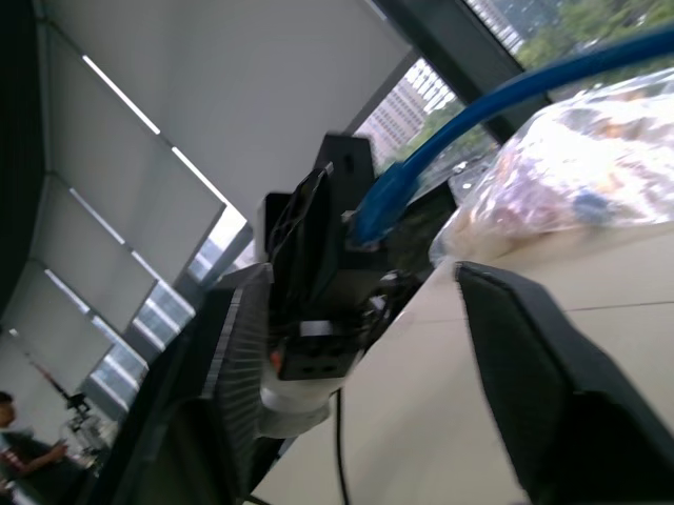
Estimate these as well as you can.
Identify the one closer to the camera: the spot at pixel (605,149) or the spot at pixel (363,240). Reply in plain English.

Of the spot at pixel (605,149) and the spot at pixel (363,240), nearest the camera position is the spot at pixel (363,240).

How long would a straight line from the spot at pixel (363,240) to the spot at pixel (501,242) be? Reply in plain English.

The spot at pixel (363,240) and the spot at pixel (501,242) are 408mm apart.

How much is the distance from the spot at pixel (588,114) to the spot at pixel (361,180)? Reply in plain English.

Measured in 3D, the distance from the spot at pixel (588,114) to the spot at pixel (361,180) is 435mm.

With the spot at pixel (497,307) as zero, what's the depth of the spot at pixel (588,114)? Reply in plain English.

Subtracting the depth of the spot at pixel (497,307) from that of the spot at pixel (588,114) gives 374mm.

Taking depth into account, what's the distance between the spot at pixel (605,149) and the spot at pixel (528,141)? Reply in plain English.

The distance of the spot at pixel (605,149) from the spot at pixel (528,141) is about 116mm.

